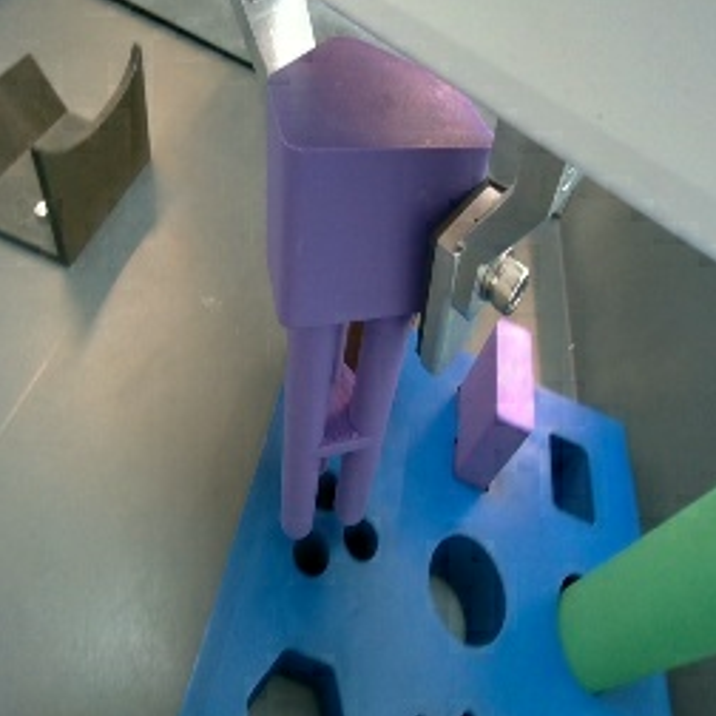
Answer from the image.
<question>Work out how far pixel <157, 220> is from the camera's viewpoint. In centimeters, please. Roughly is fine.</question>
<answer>36 cm</answer>
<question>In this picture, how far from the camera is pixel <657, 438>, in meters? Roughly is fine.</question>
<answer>0.31 m</answer>
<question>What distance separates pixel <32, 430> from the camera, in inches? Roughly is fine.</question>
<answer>10 in</answer>
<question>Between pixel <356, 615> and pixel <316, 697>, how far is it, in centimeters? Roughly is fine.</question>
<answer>5 cm</answer>
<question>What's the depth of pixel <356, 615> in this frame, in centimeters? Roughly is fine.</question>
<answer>21 cm</answer>
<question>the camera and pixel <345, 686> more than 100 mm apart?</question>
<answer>Yes</answer>
